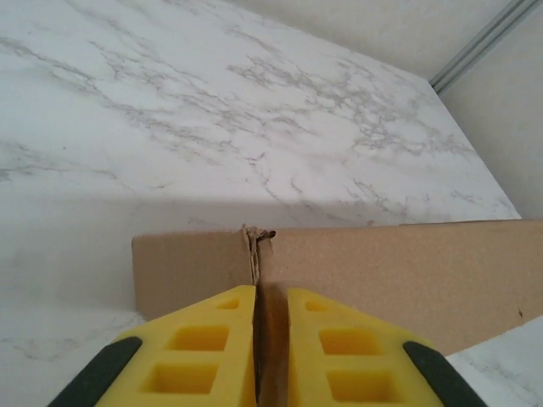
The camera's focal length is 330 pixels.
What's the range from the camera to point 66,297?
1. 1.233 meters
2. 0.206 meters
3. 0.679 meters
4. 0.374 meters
2
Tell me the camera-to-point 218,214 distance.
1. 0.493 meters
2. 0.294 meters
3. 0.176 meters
2
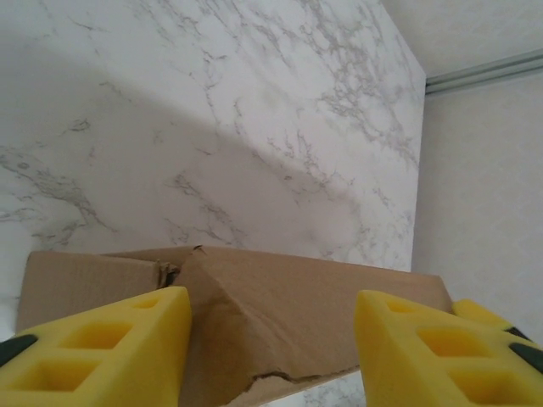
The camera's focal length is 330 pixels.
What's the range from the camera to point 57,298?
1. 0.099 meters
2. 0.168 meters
2
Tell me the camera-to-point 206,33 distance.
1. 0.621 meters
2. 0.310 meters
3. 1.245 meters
2
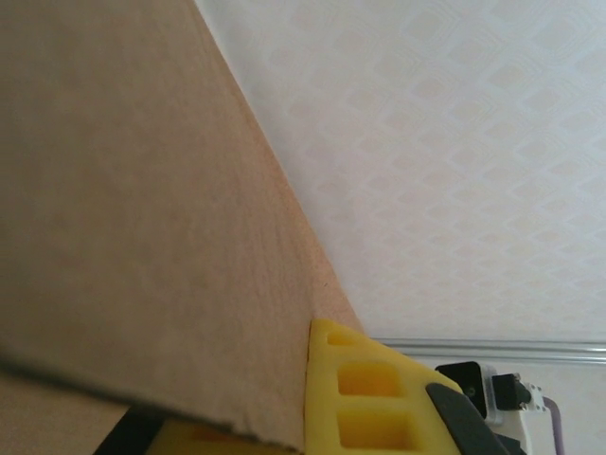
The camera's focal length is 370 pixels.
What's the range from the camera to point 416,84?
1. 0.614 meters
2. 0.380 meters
2
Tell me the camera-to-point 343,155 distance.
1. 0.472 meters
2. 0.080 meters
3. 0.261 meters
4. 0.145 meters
1
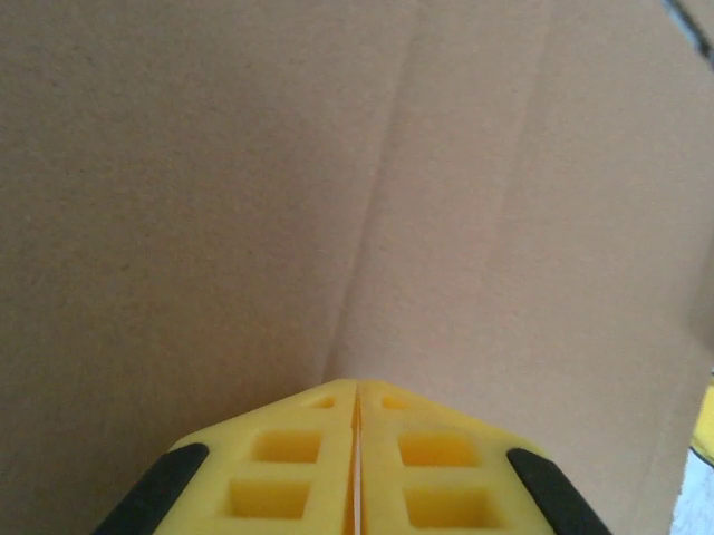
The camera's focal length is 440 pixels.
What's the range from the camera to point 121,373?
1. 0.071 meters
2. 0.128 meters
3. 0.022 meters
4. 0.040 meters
1
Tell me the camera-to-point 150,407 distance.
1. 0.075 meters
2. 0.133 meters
1
